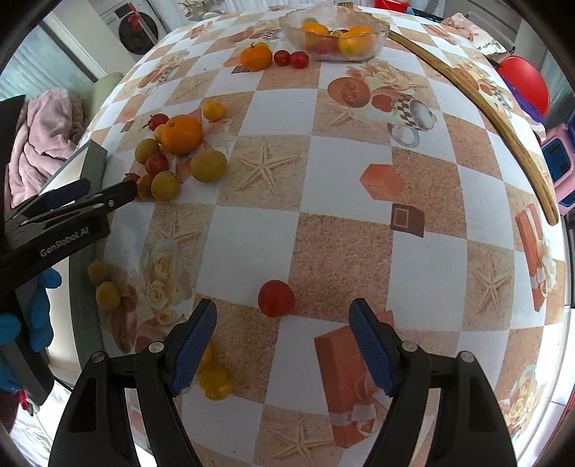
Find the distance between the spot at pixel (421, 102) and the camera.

~5.9 inches.

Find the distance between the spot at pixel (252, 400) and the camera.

~4.8 inches.

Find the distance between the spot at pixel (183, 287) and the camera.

~5.8 inches.

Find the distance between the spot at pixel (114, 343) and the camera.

~5.9 inches.

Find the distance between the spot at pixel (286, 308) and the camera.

~4.7 inches.

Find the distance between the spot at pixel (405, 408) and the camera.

~1.6 inches.

